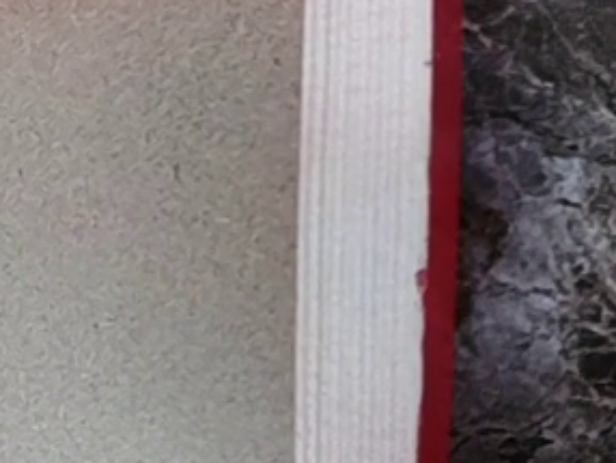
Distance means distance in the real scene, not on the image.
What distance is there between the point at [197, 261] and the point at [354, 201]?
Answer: 3.1 centimetres
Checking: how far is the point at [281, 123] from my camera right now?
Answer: 10.4 centimetres
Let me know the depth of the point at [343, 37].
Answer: 9.0 centimetres
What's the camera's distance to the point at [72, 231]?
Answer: 11.7 centimetres
